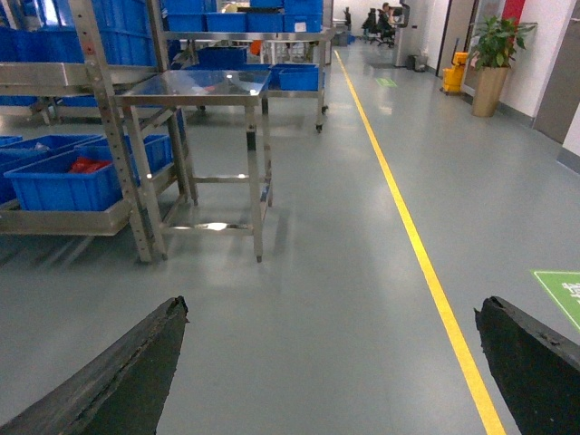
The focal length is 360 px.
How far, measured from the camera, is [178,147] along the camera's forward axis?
6.737ft

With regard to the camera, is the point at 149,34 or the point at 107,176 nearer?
the point at 107,176

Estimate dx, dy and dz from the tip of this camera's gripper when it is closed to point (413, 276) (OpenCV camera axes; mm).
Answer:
(534, 210, 1571)

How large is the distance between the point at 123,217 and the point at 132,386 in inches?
64.50

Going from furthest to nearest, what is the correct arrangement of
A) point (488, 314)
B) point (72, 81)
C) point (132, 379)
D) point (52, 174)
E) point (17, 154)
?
1. point (17, 154)
2. point (52, 174)
3. point (72, 81)
4. point (488, 314)
5. point (132, 379)

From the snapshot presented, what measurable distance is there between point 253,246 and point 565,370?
72.04 inches

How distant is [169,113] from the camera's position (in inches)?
69.38

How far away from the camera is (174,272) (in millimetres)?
1691

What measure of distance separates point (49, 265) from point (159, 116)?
2.936 feet

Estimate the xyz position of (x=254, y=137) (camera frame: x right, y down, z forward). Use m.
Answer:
(-0.161, -0.348, 1.425)

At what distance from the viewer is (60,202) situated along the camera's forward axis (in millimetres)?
1447

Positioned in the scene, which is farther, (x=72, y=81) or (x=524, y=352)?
(x=72, y=81)

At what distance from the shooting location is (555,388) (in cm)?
7.5

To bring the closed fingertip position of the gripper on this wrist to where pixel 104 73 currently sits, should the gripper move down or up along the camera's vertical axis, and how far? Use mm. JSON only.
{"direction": "up", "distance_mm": 565}

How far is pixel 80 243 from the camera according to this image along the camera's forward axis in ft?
6.23

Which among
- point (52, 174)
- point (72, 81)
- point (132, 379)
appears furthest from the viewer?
point (52, 174)

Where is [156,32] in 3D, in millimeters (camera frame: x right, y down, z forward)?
(-678, -949, 1770)

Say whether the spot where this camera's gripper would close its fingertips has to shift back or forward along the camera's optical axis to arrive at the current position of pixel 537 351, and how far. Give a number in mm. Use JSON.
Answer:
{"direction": "back", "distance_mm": 22}

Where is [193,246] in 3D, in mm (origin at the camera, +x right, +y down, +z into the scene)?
(-525, 103, 1881)

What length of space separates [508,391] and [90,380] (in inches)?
3.69

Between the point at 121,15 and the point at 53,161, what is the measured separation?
2.357 ft

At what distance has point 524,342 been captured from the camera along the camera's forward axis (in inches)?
3.25

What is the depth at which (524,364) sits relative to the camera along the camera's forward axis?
83 millimetres

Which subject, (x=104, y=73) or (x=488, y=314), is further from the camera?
(x=104, y=73)

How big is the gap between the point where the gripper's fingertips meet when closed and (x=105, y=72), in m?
1.49

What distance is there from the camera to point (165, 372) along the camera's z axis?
0.290 ft

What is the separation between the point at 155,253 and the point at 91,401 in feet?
6.12
